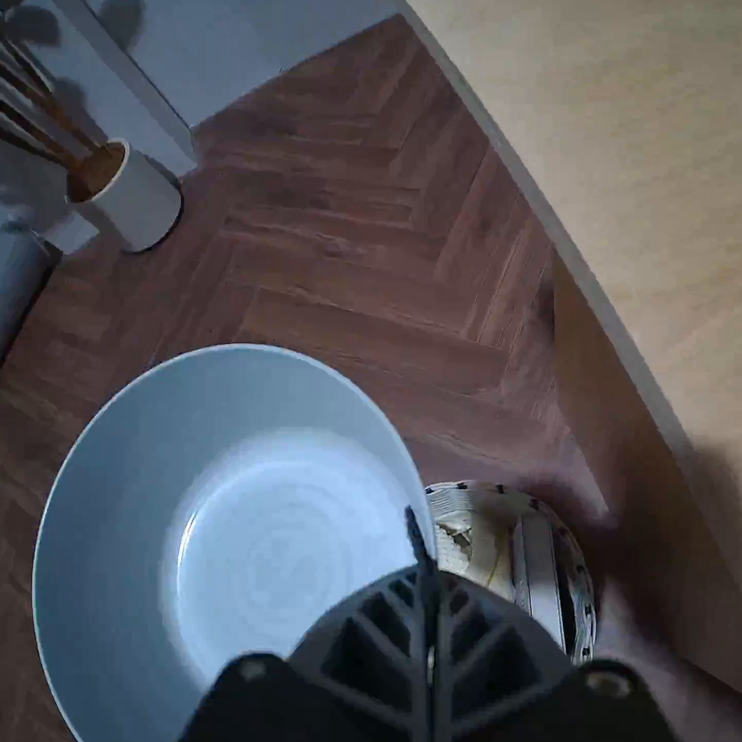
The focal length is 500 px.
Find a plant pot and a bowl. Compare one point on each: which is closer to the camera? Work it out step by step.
Plant pot: at (131, 201), depth ≈ 114.0 cm
Bowl: at (237, 489), depth ≈ 17.1 cm
Depths: 17.1 < 114.0
Closer: bowl
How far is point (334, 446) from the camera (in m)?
0.17
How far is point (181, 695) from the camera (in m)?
0.14
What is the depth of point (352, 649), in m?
0.09
